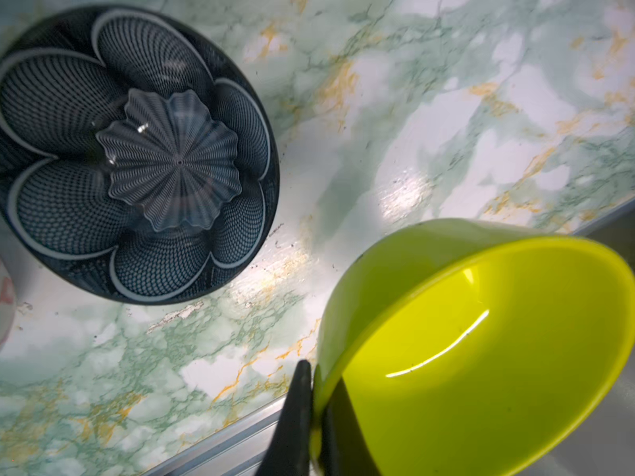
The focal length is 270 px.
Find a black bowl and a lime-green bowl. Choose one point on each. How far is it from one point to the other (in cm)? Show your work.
Black bowl: at (129, 152), depth: about 14.7 cm
Lime-green bowl: at (475, 350), depth: about 13.1 cm
Gap in the image plane: about 20.5 cm
Depth gap = 14.7 - 13.1 = 1.6 cm
Straight-line distance = sqrt(gap in the image plane^2 + depth gap^2) = sqrt(20.5^2 + 1.6^2) = 20.6 cm
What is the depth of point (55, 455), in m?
0.208
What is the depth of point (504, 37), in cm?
17.6
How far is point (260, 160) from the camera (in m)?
0.130
